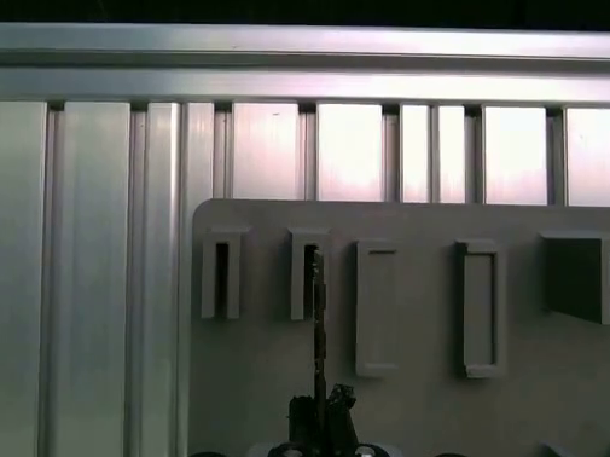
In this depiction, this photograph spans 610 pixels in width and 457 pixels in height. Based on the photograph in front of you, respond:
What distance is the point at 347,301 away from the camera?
218 mm

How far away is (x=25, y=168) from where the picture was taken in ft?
0.710

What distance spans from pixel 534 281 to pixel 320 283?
0.119 meters

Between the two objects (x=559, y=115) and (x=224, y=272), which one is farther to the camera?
(x=559, y=115)

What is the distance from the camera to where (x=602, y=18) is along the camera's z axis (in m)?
1.078

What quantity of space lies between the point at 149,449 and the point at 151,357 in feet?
0.138

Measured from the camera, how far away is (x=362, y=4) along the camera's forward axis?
102.8 centimetres

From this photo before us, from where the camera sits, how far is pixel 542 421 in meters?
0.223

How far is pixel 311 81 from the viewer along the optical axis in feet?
0.737

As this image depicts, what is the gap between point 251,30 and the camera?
223 millimetres

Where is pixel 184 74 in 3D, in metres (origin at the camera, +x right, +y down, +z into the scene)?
(-0.057, -0.073, 0.222)

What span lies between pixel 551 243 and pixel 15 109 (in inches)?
10.05

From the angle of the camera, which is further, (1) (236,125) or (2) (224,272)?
(1) (236,125)

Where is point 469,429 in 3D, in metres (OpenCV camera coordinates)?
(0.074, 0.091, 0.221)

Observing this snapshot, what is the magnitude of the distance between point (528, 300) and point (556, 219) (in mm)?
40

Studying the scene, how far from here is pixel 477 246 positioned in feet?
0.693

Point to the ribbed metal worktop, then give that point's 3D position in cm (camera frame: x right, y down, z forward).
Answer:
(59,282), at (-11.3, 2.5, 21.7)
